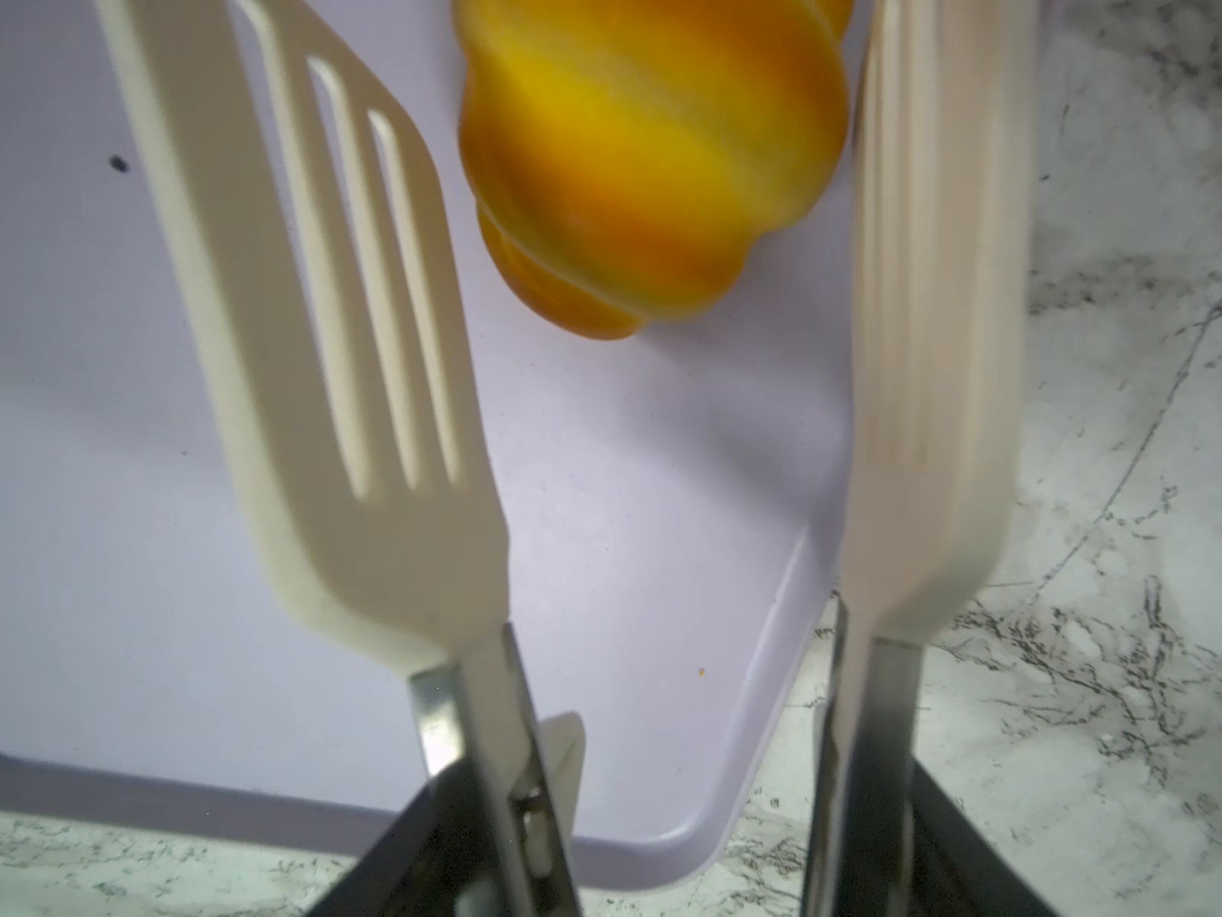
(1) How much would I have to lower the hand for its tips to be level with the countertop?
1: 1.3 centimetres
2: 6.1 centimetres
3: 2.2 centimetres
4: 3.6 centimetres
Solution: 2
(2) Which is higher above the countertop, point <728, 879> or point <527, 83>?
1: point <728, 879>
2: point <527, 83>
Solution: 2
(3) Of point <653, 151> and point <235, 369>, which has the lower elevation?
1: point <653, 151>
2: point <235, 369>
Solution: 1
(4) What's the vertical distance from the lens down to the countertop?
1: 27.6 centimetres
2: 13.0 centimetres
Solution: 2
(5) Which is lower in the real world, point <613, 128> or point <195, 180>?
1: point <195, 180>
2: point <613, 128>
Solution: 2
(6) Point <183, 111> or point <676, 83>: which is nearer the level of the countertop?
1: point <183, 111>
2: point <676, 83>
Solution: 2
